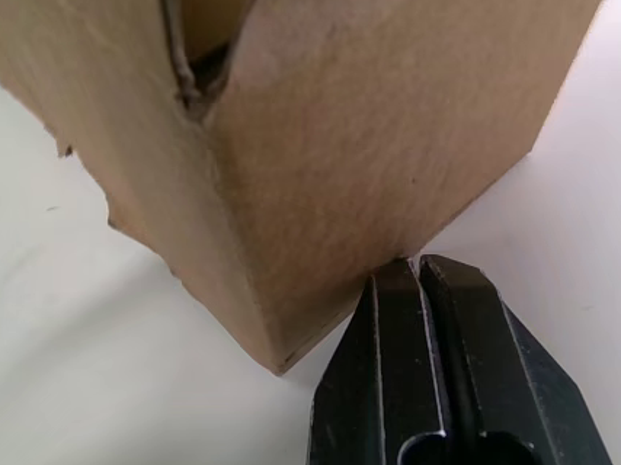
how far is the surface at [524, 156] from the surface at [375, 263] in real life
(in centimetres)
5.0

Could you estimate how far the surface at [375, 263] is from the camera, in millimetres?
89

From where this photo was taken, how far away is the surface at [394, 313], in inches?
2.7

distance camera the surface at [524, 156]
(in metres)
0.118

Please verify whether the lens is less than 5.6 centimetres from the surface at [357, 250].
No.

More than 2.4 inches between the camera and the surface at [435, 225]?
Yes.

